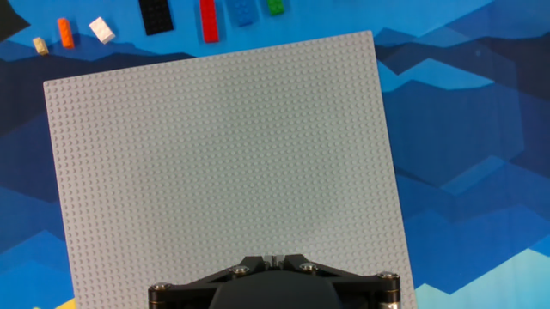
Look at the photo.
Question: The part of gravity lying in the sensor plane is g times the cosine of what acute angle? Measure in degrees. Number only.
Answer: 88

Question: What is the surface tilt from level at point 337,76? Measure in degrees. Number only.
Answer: 1

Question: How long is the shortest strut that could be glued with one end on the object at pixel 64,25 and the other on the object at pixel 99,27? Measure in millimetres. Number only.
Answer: 25

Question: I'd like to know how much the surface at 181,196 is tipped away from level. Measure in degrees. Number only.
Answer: 0

